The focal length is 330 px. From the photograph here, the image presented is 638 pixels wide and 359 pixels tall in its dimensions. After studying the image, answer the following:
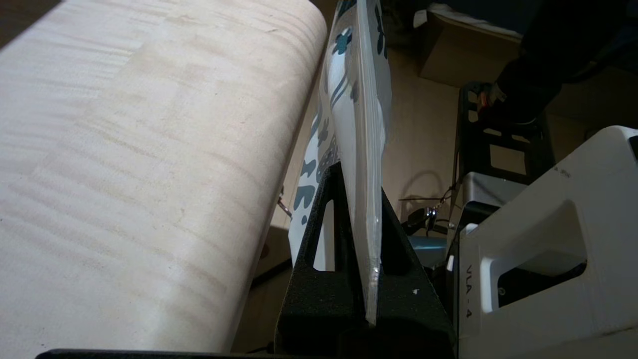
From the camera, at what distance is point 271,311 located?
890 millimetres

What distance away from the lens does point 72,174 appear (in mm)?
188

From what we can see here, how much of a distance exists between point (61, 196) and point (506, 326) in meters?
0.358

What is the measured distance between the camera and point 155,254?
173 mm

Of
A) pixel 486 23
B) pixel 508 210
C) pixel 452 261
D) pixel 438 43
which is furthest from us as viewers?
pixel 438 43

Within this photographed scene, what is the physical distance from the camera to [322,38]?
0.327 metres

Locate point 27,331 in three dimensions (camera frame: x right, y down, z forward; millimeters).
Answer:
(-133, 66, 146)

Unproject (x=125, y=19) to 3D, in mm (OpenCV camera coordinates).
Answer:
(-161, -137, 266)

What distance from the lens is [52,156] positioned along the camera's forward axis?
7.55 inches

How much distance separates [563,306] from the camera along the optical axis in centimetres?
23.2

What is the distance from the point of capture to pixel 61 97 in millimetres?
215

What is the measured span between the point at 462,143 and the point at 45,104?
1.663 feet

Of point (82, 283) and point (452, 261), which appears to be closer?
point (82, 283)

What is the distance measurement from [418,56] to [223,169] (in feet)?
4.920

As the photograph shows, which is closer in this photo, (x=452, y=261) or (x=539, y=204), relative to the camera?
(x=539, y=204)

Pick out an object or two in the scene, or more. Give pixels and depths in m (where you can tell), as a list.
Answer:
- printed bag (358,125)
- tabletop (149,175): 0.196 m

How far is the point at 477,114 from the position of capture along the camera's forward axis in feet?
1.800

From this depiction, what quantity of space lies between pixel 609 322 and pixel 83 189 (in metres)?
0.321
